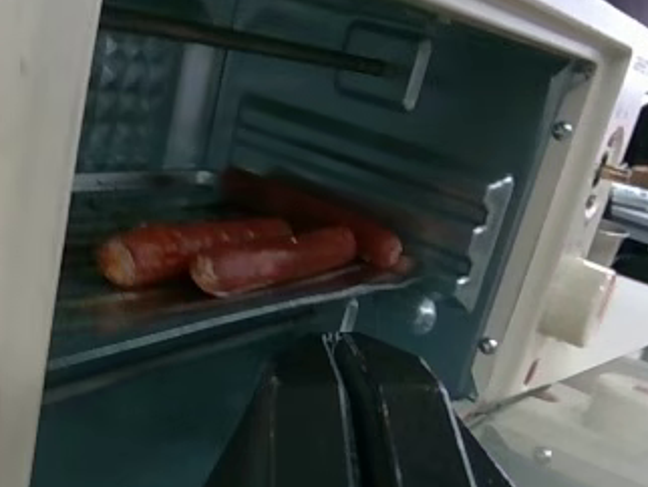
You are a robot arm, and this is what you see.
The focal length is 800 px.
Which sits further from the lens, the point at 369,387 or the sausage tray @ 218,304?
sausage tray @ 218,304

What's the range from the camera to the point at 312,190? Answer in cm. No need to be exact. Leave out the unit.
44

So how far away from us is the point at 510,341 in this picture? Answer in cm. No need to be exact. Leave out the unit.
38

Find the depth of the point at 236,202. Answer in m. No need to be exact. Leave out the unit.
0.44

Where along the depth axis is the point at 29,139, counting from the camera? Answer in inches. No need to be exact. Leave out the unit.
4

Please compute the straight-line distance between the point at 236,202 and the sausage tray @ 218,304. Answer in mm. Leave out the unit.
137

